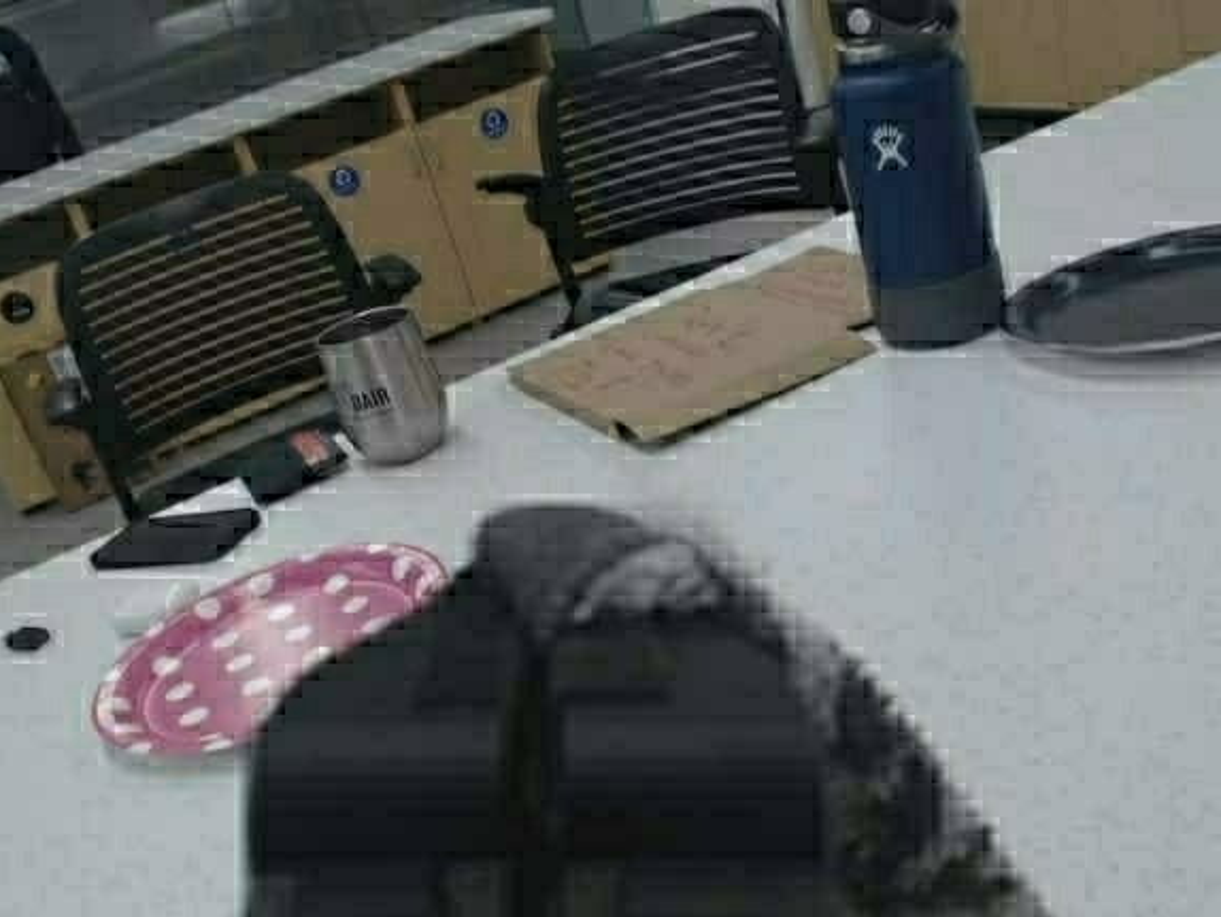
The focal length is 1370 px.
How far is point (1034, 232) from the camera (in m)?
1.039
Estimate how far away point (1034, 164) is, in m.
1.189
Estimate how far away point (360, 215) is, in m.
3.723
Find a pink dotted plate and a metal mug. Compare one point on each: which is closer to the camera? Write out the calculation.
Pink dotted plate: at (252, 641), depth ≈ 79.5 cm
Metal mug: at (383, 384), depth ≈ 94.9 cm
Comparison: 79.5 < 94.9
Closer: pink dotted plate
